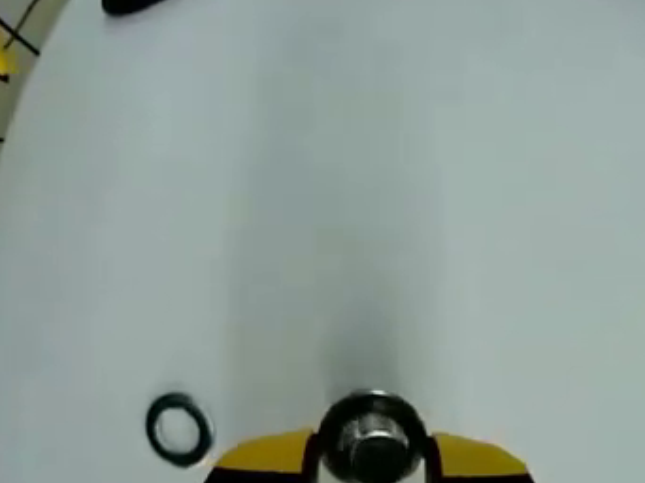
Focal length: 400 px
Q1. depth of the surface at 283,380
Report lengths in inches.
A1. 6.5 in.

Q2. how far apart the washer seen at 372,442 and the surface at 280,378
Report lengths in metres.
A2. 0.072 m.

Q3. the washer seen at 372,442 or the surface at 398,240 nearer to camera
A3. The washer seen at 372,442.

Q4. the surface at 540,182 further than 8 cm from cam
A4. Yes.

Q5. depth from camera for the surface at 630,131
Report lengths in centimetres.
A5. 19.0 cm.

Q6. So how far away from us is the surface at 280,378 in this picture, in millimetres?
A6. 164 mm.

